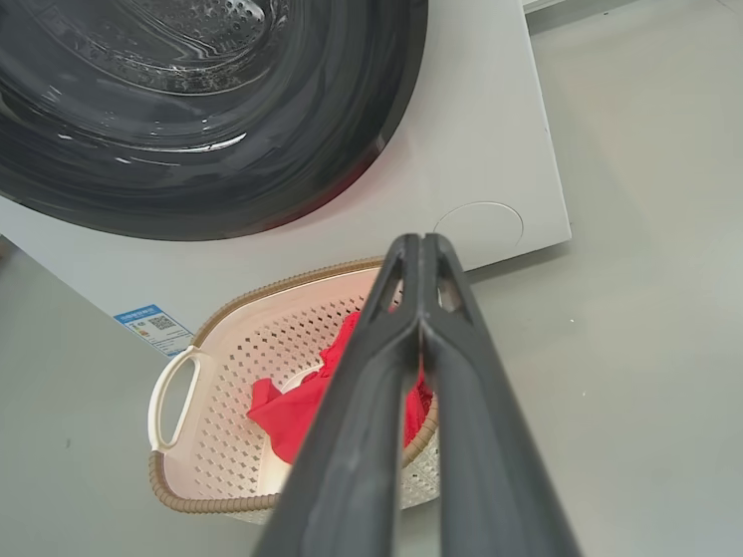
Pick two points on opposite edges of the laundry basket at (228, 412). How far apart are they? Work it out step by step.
Real span ~ 23.8 cm
Edge pixels: (185, 511), (288, 279)
Span in pixels = sqrt((288 - 185)**2 + (511 - 279)**2) = 254 px
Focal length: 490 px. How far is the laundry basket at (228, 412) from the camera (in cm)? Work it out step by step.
Depth = focal length * real span / span in pixels = 490 * 23.8 / 254 = 45.9 cm
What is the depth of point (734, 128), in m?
0.734
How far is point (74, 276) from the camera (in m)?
0.582
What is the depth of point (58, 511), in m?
0.666
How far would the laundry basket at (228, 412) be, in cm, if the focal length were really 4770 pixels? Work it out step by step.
Depth = focal length * real span / span in pixels = 4770 * 23.8 / 254 = 447.0 cm
